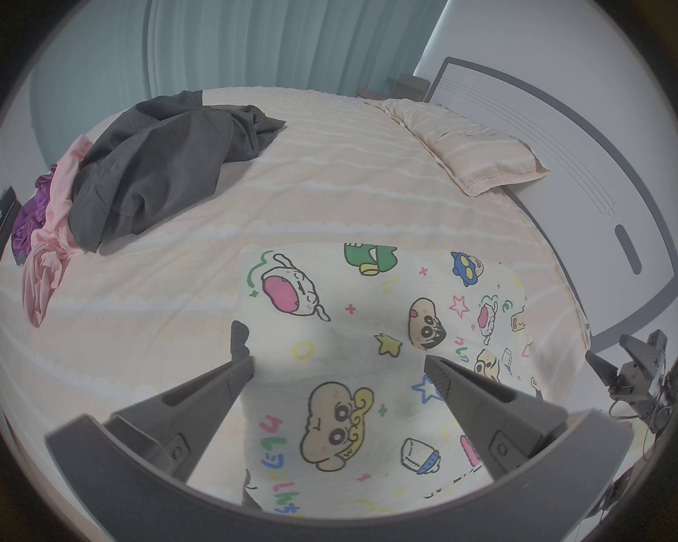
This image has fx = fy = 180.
camera proximity pixel (454, 318) vs pixel (400, 357)	pixel (400, 357)
3D distance between pixel (263, 133) and pixel (454, 318)	42.3 centimetres
pixel (463, 297) z-depth	16.6 centimetres
direct distance pixel (400, 357)–pixel (378, 285)	5.8 centimetres
pixel (263, 133) depth value	28.5 centimetres
pixel (378, 285) distance from viewpoint	14.8 centimetres
range to pixel (425, 342)	13.8 centimetres
